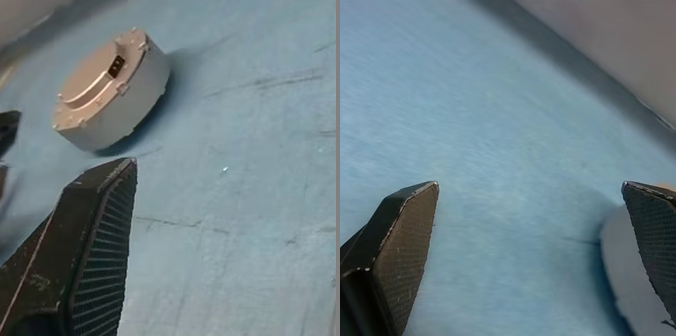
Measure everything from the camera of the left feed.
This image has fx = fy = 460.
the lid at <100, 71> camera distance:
30.4 cm
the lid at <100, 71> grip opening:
8.8 cm
